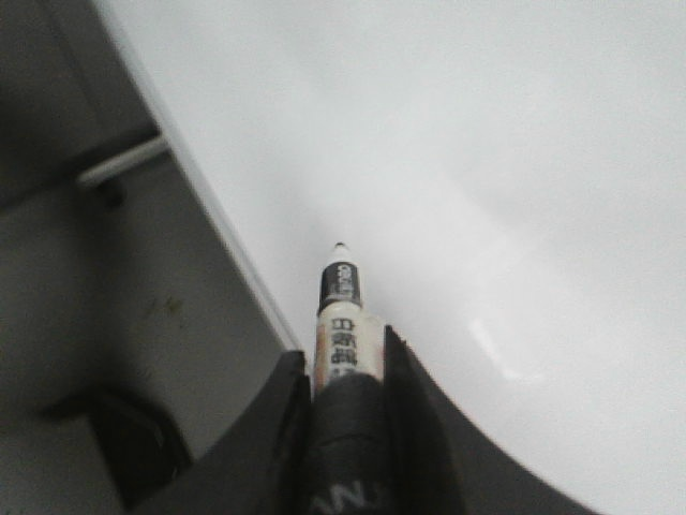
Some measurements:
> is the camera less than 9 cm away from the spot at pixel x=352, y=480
Yes
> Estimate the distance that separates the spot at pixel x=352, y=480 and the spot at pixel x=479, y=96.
26.6 cm
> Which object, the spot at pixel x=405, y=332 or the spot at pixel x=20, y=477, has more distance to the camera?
The spot at pixel x=20, y=477
